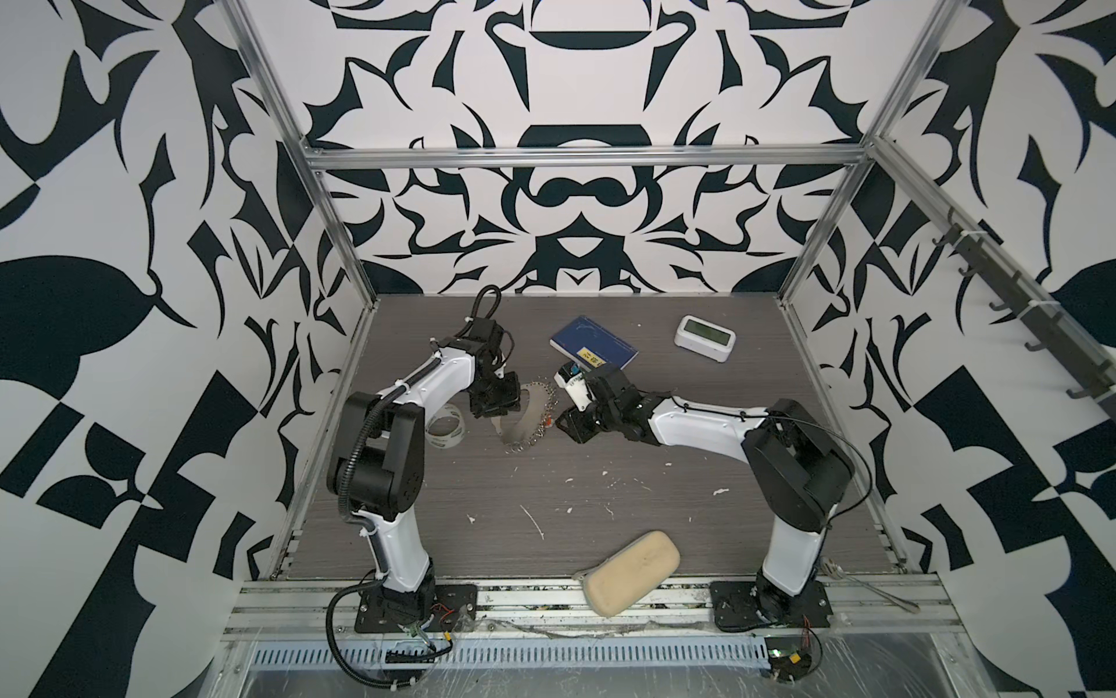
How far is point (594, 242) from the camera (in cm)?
113.4
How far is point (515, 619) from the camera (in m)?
0.744
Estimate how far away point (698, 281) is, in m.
1.248
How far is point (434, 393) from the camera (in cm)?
58.8
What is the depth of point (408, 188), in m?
1.020
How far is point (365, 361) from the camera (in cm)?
111.2
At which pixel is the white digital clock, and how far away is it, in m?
(716, 342), 1.072 m
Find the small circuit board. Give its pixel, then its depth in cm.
(789, 658), 71.9 cm
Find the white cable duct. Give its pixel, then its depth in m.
(667, 650), 0.719 m
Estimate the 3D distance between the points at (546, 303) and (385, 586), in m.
0.792
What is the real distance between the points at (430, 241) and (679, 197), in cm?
63.1
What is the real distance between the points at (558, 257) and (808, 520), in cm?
85.1
